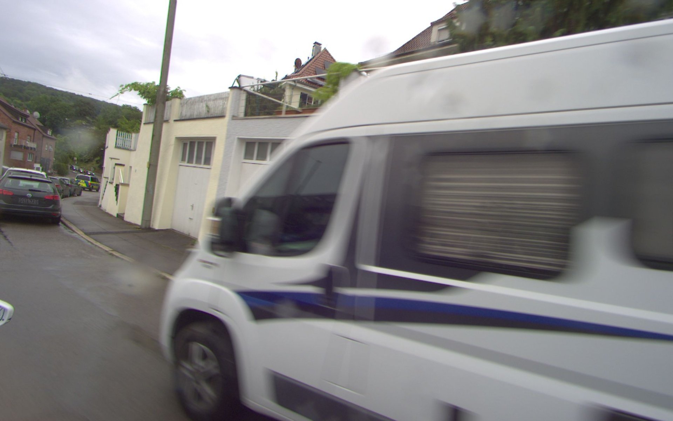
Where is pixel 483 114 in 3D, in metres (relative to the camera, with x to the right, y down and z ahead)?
(0.68, -0.48, 1.62)

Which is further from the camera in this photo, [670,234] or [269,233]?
[269,233]

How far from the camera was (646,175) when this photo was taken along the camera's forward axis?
1347mm

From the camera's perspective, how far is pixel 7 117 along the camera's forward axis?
53.0 m

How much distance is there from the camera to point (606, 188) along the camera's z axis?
122 cm

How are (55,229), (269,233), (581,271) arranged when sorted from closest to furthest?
(581,271) < (269,233) < (55,229)

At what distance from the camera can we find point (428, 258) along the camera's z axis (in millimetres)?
1704

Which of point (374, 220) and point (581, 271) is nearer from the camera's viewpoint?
point (581, 271)

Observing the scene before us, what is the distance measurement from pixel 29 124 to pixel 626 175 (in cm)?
8295

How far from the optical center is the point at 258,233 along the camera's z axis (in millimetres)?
2323

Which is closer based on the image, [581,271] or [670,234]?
[581,271]

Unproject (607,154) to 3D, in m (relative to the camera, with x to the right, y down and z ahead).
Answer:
(1.00, -0.23, 1.28)

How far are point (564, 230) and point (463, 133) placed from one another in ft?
1.95

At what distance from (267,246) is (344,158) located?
0.76 metres

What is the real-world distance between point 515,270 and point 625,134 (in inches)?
24.8

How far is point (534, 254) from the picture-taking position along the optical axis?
151cm

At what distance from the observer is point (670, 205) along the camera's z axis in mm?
1333

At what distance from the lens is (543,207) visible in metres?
1.47

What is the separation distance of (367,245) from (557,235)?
0.85 metres

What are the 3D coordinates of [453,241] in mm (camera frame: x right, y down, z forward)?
(566, 100, 1695)

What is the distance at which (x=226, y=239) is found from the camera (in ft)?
7.33

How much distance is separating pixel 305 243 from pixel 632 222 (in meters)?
1.49

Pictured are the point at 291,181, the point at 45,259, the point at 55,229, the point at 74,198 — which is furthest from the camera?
the point at 74,198
